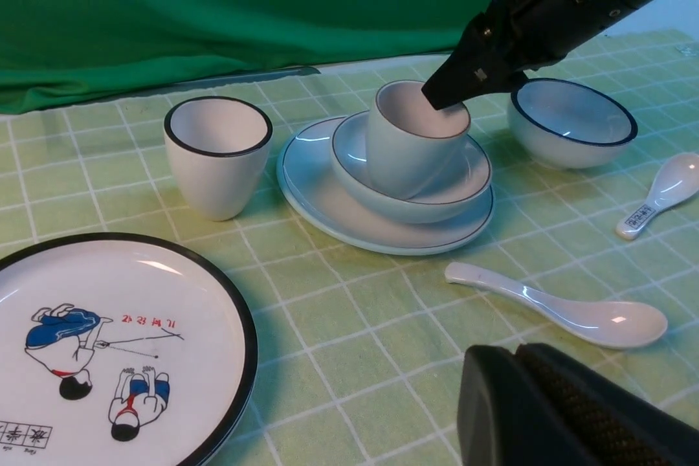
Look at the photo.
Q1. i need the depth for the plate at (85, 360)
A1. 34.8 cm.

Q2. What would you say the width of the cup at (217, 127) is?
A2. 6.8 cm.

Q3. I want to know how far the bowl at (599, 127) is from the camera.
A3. 54.8 cm.

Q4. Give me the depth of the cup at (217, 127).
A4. 43.9 cm.

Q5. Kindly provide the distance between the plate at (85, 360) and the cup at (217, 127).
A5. 19.3 cm.

